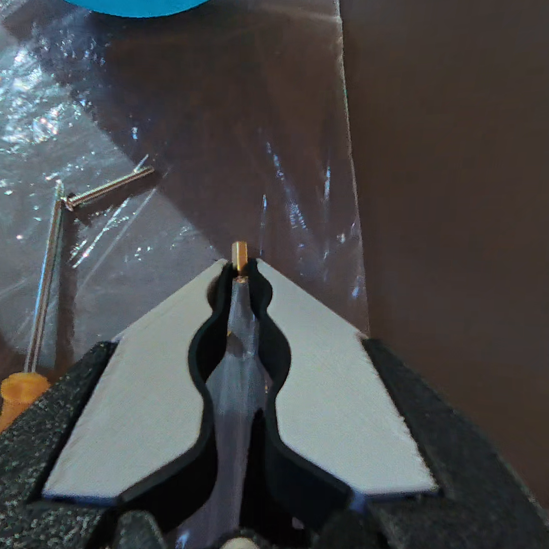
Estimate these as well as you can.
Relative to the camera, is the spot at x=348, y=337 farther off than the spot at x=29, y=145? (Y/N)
N
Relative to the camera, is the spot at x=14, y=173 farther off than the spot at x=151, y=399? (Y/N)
Y
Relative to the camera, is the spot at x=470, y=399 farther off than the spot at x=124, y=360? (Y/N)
Y
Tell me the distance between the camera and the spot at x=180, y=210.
The distance between the camera and the spot at x=180, y=210 comes out to 16.1 centimeters.
